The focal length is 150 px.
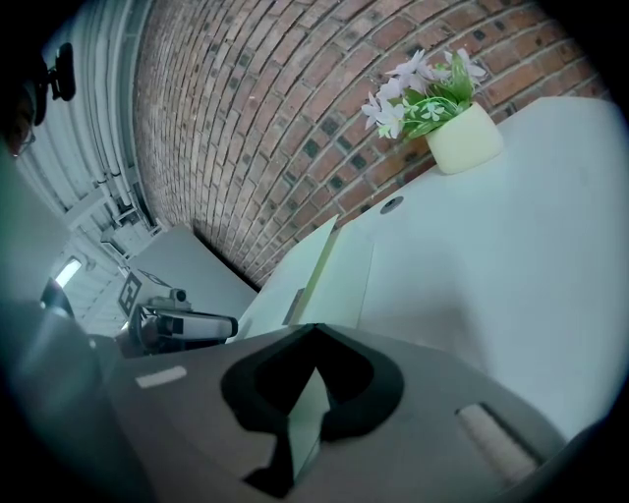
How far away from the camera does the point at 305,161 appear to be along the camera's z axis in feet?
1.284

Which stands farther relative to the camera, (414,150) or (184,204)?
(184,204)

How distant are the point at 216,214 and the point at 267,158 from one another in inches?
20.34

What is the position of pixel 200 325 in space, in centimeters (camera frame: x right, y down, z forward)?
(-13.3, 8.8, 13.8)

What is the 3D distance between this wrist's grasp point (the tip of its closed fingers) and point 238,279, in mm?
1050

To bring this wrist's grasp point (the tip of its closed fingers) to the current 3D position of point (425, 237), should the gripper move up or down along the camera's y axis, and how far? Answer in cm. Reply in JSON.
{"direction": "up", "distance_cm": 6.9}

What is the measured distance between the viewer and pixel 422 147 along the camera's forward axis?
25.5 centimetres

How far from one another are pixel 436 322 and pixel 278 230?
0.605m

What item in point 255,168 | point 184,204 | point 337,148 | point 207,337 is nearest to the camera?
point 207,337

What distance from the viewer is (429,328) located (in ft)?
0.291

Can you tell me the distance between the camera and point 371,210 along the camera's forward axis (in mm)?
360

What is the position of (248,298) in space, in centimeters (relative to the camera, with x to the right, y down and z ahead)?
(-47.0, 34.4, 98.8)

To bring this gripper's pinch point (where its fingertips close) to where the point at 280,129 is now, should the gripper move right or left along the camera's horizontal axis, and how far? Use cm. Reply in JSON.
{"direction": "left", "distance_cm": 8.8}

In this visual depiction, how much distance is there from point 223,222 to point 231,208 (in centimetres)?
15.6

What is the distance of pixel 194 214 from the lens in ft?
2.821

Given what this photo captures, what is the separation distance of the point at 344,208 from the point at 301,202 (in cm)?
14.8

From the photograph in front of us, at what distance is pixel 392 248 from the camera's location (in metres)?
0.197

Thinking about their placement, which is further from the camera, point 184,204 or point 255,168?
point 184,204

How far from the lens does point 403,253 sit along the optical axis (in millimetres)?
171

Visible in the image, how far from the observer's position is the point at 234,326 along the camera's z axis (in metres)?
0.157

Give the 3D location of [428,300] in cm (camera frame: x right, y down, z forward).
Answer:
(9.9, 4.3, 10.6)

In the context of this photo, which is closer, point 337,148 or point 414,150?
point 414,150

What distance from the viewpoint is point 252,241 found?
2.494 feet

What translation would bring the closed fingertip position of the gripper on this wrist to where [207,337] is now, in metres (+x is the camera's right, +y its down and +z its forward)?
(-0.118, 0.050, 0.032)

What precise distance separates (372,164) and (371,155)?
0.022 m

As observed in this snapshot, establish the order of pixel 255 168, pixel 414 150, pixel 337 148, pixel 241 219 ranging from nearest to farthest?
pixel 414 150 < pixel 337 148 < pixel 255 168 < pixel 241 219

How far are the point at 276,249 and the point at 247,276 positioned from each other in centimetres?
56.9
